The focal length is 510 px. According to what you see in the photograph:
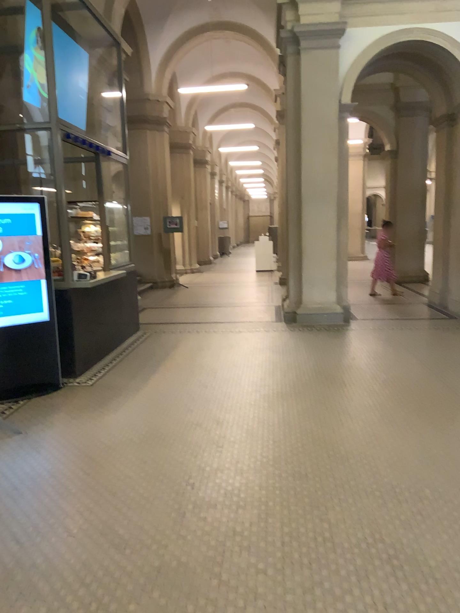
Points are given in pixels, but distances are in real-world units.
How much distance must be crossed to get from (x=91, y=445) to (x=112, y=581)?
1.47m

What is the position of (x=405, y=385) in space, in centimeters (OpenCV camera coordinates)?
(156, 73, 459)

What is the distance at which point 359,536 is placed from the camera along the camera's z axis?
2.44 meters

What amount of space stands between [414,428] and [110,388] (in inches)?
107

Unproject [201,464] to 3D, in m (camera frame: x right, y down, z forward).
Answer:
(-0.19, 1.01, 3.23)

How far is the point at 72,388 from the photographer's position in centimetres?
490

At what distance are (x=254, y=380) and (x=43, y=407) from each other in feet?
6.28

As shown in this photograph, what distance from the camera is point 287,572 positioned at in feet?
7.22

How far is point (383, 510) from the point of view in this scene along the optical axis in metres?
2.66

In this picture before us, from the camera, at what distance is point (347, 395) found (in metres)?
4.42

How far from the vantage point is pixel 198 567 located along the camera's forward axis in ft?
7.40

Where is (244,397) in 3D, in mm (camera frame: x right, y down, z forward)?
(117, 811, 4465)

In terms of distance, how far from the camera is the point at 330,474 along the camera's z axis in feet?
10.0

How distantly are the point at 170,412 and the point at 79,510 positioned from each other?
1.49 meters

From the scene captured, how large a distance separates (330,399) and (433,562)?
6.91 ft

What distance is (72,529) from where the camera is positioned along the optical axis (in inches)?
101

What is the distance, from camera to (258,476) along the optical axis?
3051mm
